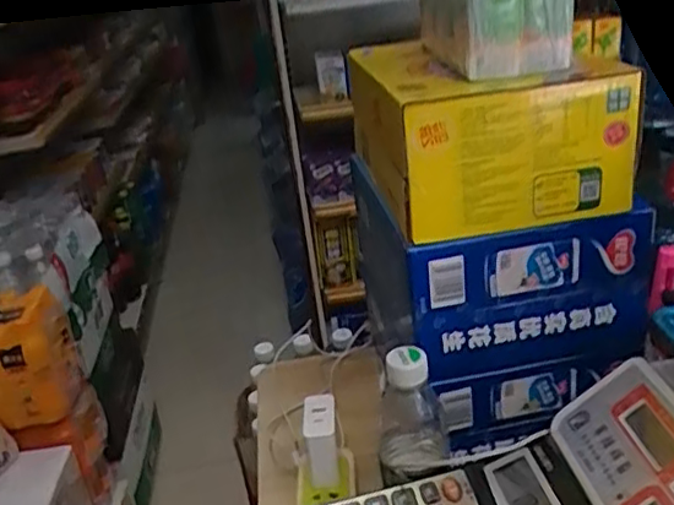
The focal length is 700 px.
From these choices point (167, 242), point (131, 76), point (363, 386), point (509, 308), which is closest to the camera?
point (509, 308)

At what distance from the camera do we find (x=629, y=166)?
532mm

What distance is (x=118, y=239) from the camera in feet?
7.551

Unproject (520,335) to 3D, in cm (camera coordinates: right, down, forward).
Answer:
(15.4, 6.9, 59.0)

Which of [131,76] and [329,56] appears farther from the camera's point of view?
[131,76]

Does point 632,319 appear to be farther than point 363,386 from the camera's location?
No

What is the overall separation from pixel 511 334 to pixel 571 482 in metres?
0.132

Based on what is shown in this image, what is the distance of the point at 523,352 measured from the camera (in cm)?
59.9

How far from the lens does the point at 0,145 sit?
1.522m

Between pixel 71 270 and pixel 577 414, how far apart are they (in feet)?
4.177

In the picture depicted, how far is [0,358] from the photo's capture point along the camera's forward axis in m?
1.246

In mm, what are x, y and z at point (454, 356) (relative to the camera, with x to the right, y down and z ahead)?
(99, 87, 592)

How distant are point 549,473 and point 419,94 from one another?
0.951 feet

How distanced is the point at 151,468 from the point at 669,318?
64.20 inches

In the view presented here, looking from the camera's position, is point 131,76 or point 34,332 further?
point 131,76

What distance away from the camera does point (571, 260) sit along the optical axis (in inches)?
22.24

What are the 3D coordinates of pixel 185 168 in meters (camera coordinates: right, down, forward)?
(-0.585, -0.324, 2.714)

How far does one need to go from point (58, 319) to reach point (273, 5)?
72.1 centimetres

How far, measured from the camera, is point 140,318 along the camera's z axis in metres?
2.458

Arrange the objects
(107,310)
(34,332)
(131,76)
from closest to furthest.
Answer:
(34,332)
(107,310)
(131,76)

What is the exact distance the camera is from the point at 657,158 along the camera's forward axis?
2.274ft

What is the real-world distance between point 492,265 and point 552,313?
74mm

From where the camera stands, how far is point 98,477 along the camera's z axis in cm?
150.0
